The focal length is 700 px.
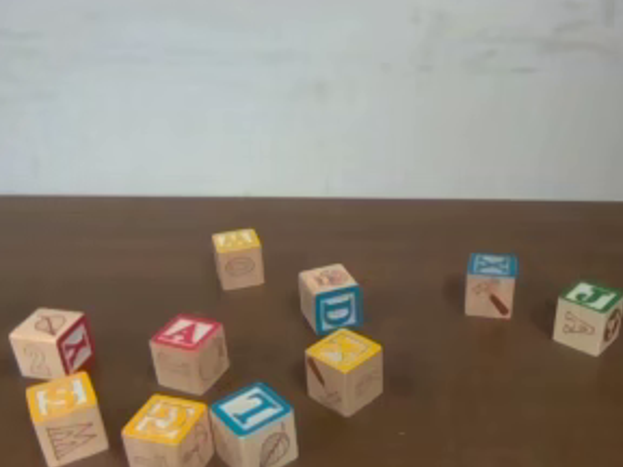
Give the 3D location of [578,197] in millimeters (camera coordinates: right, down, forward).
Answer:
(237, -32, 606)

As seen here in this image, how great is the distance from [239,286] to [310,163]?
170 millimetres

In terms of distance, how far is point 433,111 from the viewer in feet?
1.955

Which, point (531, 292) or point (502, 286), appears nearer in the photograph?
point (502, 286)

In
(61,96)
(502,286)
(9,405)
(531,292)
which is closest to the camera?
(9,405)

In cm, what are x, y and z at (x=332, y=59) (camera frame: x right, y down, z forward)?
(1.9, -14.3, 59.1)

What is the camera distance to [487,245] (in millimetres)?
541

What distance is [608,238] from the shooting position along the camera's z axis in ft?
1.760

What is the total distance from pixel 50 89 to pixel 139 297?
246mm

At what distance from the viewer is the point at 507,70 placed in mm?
570

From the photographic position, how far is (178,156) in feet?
2.137

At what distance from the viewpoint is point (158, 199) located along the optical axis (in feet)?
2.176

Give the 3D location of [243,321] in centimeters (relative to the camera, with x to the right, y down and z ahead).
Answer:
(-4.4, 5.8, 46.7)

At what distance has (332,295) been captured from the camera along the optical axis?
437 millimetres

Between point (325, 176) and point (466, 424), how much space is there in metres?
0.325

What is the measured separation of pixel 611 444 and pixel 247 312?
244 mm

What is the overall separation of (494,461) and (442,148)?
0.333 metres

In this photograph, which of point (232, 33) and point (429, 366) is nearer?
point (429, 366)

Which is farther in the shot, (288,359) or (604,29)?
(604,29)

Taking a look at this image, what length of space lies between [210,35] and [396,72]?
157mm

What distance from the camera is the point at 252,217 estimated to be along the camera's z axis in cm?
61.6

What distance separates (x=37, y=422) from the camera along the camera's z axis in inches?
13.32

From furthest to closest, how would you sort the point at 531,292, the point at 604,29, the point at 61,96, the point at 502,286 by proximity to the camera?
the point at 61,96 → the point at 604,29 → the point at 531,292 → the point at 502,286
